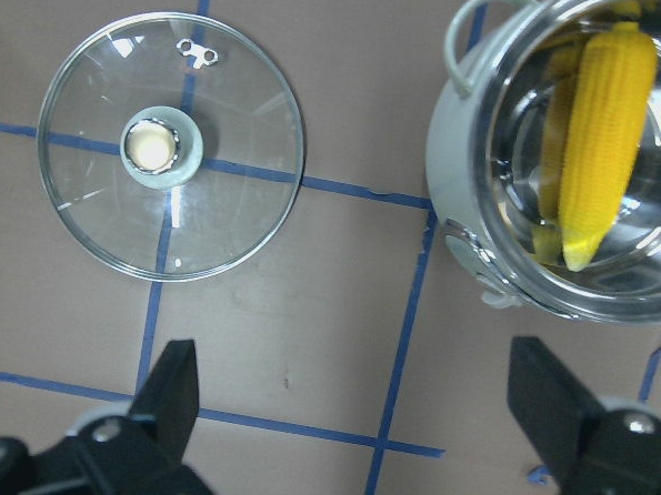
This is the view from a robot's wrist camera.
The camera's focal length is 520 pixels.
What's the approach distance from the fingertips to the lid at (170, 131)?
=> The lid at (170, 131): 26.4 centimeters.
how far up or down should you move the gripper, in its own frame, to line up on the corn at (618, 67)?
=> Shift 10.6 centimeters up.
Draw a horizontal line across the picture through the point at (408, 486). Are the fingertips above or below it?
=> In the picture, the fingertips are above the point at (408, 486).
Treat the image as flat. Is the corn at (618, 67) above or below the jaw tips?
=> The corn at (618, 67) appears above the jaw tips in the image.
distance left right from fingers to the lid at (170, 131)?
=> 13.1 centimeters to the left, more or less.
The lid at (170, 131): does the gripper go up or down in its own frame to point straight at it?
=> Move the gripper up.
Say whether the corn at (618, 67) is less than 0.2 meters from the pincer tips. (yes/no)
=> no
